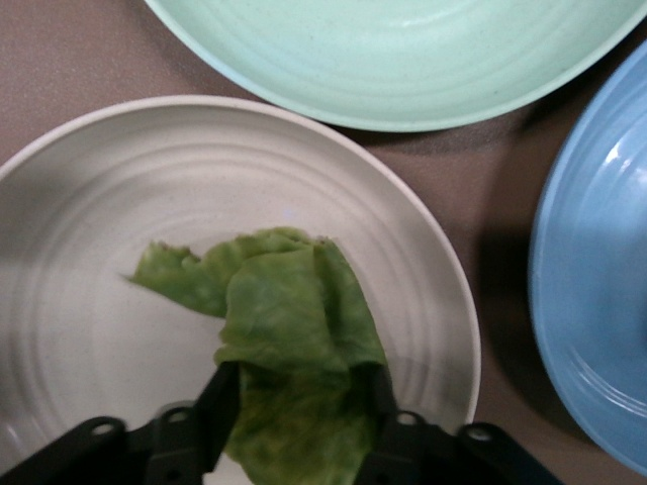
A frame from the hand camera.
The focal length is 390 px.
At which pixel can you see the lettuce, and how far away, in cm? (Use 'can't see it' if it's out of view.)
(284, 345), 13.4 cm

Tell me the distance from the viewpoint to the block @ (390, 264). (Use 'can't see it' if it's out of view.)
can't see it

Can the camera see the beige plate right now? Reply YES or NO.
YES.

